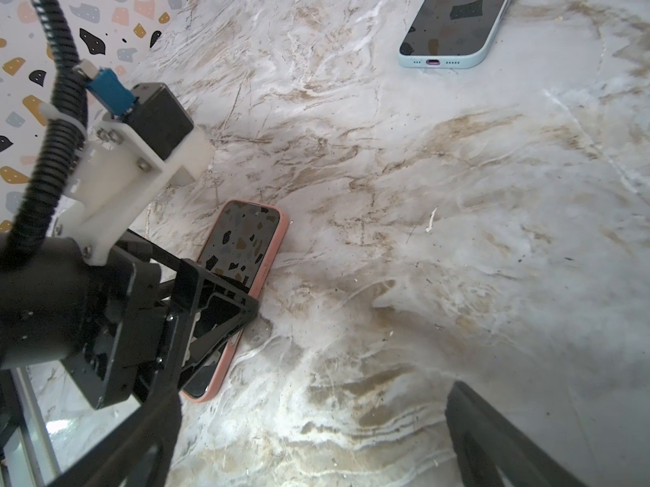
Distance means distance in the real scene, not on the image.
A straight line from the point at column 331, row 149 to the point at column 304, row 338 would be 154 mm long.
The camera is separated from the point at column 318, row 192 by 235 mm.
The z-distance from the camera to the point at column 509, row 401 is 141 mm.
